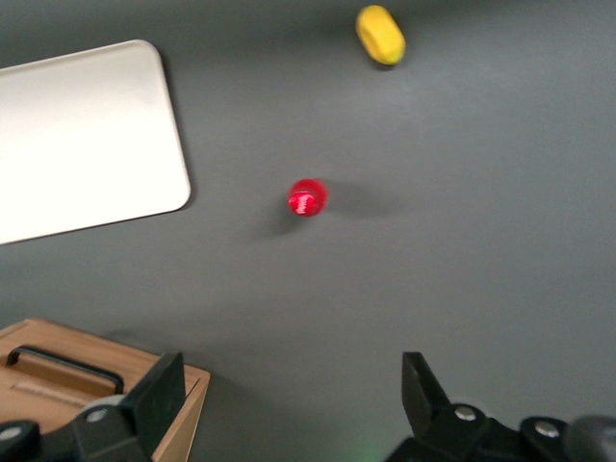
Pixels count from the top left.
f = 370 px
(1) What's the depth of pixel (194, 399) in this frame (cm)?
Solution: 58.6 centimeters
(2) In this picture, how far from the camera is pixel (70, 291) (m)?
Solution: 0.646 meters
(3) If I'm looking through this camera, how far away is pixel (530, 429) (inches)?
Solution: 3.5 inches
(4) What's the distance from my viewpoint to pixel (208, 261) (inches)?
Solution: 24.7 inches
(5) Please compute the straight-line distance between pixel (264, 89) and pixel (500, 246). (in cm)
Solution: 46.0 centimeters
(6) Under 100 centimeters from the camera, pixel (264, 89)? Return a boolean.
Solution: true
